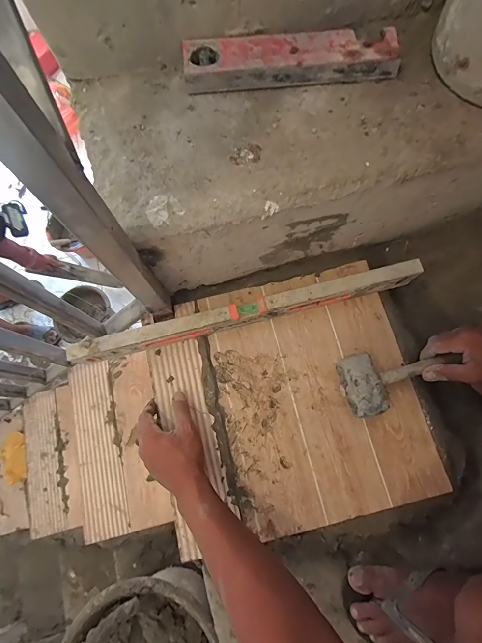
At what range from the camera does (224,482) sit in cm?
49.3

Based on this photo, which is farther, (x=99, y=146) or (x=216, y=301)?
(x=216, y=301)

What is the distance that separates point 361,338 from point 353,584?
36.5 cm

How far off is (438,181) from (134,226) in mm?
414

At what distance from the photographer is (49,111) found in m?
0.246

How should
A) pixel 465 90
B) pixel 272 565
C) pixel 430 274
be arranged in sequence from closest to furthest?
1. pixel 272 565
2. pixel 465 90
3. pixel 430 274

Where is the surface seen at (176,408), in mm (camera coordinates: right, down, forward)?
(-101, 137, 495)

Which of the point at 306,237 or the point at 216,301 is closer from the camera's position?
the point at 306,237

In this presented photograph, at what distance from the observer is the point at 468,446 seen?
19.93 inches

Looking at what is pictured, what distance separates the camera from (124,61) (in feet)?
1.410

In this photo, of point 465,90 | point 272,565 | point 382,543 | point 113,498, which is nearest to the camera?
point 272,565

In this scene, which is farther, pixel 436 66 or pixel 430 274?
pixel 430 274

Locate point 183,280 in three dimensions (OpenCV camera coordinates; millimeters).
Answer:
(-97, -69, 532)

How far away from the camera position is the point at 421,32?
457mm

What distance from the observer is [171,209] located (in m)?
0.380

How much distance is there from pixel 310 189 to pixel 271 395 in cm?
31.7

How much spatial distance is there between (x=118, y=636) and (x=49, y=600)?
0.824m

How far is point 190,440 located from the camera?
17.87 inches

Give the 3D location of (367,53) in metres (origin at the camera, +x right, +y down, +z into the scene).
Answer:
(0.165, -0.349, 0.412)

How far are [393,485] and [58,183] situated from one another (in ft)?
1.872

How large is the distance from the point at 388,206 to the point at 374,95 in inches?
5.74

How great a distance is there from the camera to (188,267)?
19.29 inches

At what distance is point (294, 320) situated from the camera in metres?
0.560
